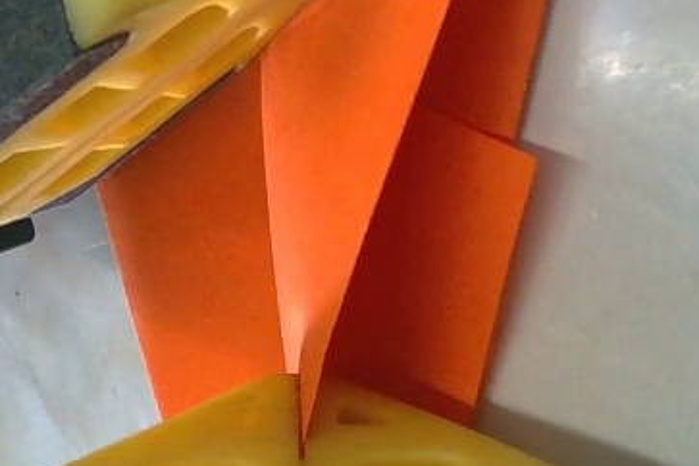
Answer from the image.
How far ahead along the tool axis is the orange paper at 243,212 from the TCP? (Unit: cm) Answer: about 2.2 centimetres
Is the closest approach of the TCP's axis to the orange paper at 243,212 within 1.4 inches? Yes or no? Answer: yes
